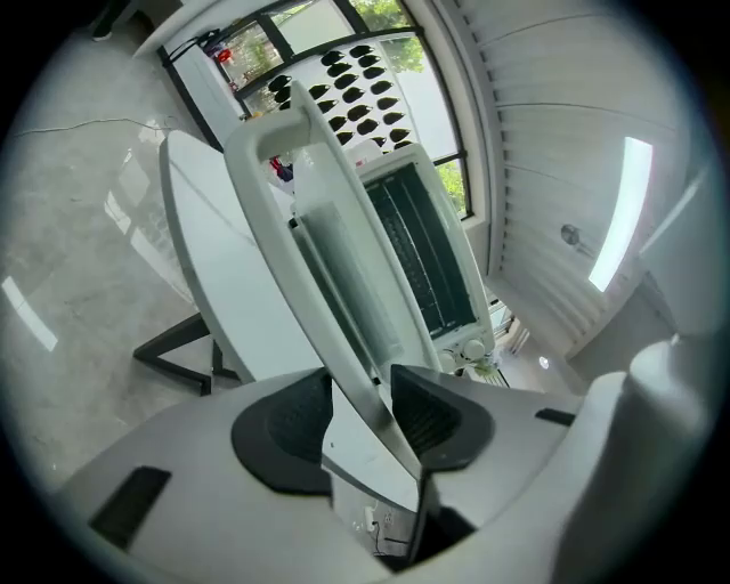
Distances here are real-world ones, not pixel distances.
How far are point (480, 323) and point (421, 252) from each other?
0.185 metres

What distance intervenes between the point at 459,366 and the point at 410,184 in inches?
14.08

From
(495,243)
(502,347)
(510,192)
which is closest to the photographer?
(510,192)

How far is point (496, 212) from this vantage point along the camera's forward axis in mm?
1989

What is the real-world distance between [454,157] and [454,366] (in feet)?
8.459

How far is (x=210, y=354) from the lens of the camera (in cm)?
63.0

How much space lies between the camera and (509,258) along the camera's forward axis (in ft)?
7.786

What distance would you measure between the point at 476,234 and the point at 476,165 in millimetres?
991

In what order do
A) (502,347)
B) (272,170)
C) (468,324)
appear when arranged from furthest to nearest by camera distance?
1. (502,347)
2. (272,170)
3. (468,324)

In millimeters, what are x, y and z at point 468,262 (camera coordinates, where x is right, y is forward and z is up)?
(182, 274, 43)

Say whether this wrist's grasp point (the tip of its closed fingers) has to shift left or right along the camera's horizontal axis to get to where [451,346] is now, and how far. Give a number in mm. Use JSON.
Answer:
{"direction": "right", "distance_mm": 164}

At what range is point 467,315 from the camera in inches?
11.98

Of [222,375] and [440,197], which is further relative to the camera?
[222,375]

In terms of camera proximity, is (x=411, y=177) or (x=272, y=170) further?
(x=272, y=170)

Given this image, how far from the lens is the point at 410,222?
0.281m

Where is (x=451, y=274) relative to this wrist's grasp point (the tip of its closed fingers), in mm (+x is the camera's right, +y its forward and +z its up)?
(149, 181, 77)

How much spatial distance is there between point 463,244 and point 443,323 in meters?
0.154

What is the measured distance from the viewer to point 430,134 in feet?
5.381

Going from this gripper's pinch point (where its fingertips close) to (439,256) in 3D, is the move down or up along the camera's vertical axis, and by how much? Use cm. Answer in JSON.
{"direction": "up", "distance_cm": 10.9}

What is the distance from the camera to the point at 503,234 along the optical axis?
2.256 m

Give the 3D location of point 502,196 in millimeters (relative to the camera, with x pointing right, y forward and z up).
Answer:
(1905, 1838, 1251)

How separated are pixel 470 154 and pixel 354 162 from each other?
1.657 metres

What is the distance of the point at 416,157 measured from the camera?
232mm

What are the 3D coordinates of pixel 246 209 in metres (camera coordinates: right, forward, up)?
(-0.044, 0.054, 0.029)

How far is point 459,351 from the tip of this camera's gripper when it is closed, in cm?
27.9

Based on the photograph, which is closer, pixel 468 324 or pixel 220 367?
pixel 468 324

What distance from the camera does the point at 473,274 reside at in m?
0.278
